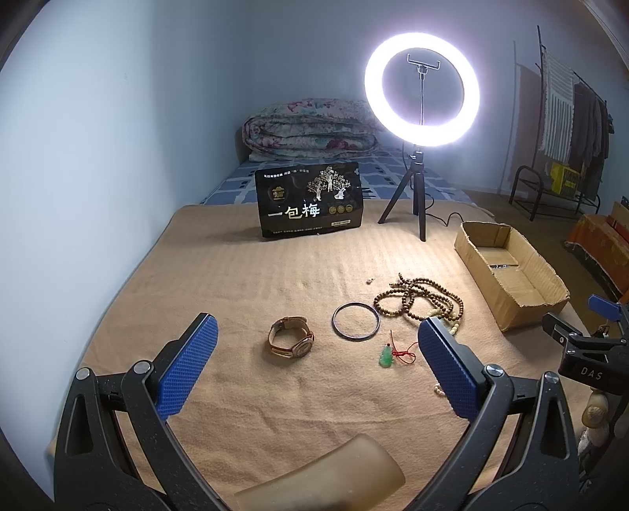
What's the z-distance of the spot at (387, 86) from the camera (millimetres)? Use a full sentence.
As far as I can tell, the spot at (387, 86) is 408 millimetres from the camera.

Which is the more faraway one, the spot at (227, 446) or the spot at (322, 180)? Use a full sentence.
Comparing how far the spot at (227, 446) and the spot at (322, 180) are from the camera, the farther is the spot at (322, 180).

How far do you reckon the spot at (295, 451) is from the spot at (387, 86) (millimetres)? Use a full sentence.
The spot at (295, 451) and the spot at (387, 86) are 618 millimetres apart.

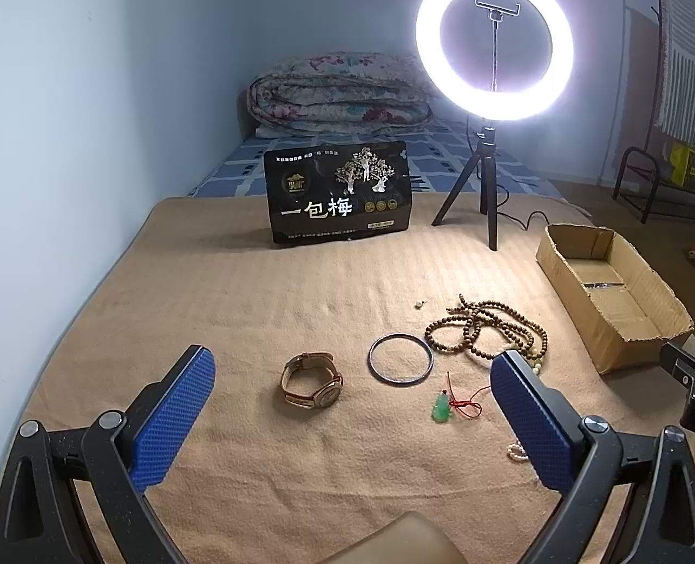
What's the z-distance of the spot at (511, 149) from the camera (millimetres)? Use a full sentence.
As far as I can tell, the spot at (511, 149) is 1711 millimetres from the camera.

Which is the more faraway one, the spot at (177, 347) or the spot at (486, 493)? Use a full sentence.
Comparing how far the spot at (177, 347) and the spot at (486, 493) are from the camera, the farther is the spot at (177, 347).

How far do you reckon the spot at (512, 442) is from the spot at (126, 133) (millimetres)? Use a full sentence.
The spot at (512, 442) and the spot at (126, 133) are 752 millimetres apart.

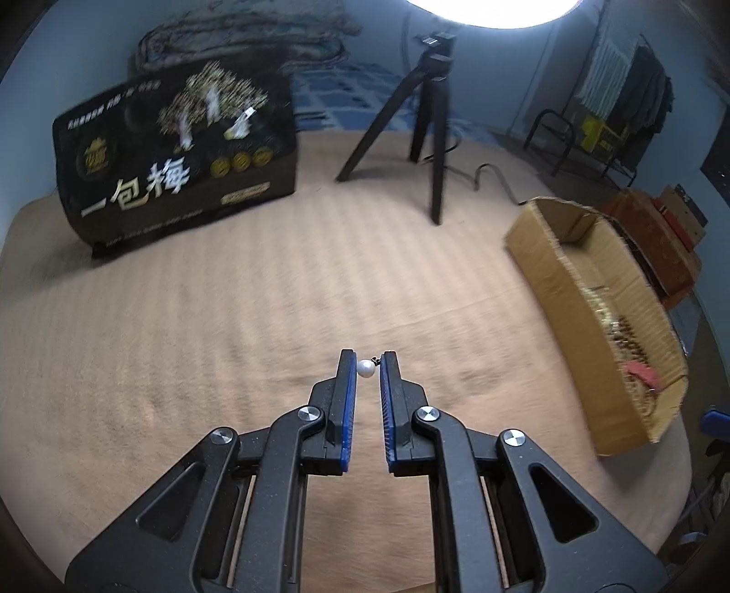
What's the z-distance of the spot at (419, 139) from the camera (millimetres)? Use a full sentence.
As far as I can tell, the spot at (419, 139) is 330 millimetres from the camera.

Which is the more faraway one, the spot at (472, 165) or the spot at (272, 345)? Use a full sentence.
Comparing how far the spot at (472, 165) and the spot at (272, 345) are from the camera, the farther is the spot at (472, 165).

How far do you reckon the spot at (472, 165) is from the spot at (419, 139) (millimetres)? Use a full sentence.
The spot at (472, 165) and the spot at (419, 139) are 127 millimetres apart.

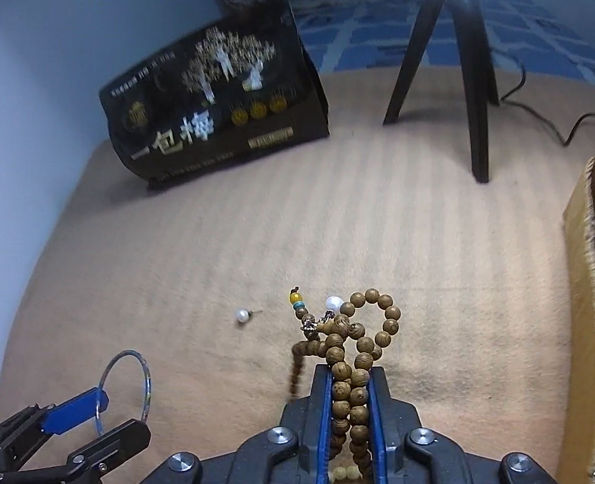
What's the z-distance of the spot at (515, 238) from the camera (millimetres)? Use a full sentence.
As far as I can tell, the spot at (515, 238) is 184 millimetres from the camera.

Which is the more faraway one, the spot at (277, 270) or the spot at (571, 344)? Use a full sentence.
Comparing how far the spot at (277, 270) and the spot at (571, 344) are from the camera, the farther is the spot at (277, 270).

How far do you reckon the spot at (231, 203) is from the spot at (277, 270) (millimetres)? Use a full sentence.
The spot at (231, 203) and the spot at (277, 270) are 102 millimetres apart.

